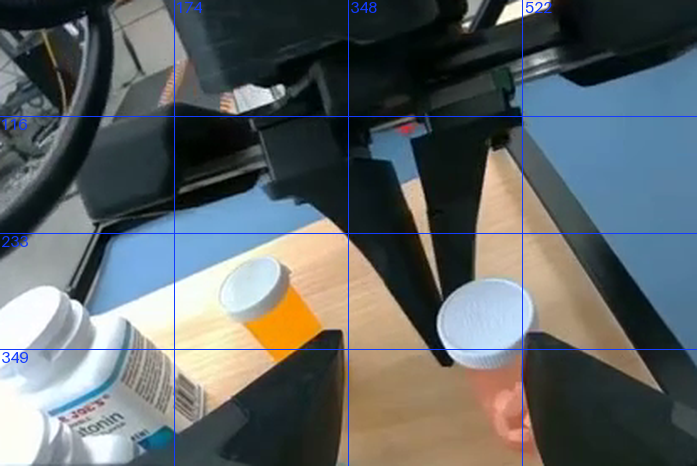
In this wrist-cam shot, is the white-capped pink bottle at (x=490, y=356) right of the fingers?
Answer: Yes.
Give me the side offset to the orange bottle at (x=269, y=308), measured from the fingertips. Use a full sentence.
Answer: Relative to the jaws, the side-to-side position of the orange bottle at (x=269, y=308) is 5.2 centimeters left.
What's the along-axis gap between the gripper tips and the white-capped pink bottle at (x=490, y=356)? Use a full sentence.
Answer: The axial distance from the jaws to the white-capped pink bottle at (x=490, y=356) is 2.4 centimeters.
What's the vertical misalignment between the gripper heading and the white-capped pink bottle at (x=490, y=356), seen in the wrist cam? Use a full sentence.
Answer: In the end effector frame, the vertical misalignment between the approach axis and the white-capped pink bottle at (x=490, y=356) is 1.4 centimeters down.
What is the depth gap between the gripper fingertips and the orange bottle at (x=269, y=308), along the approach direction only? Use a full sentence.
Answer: Depth-wise, along the approach, the orange bottle at (x=269, y=308) lies in front of the fingers by 7.8 centimeters.
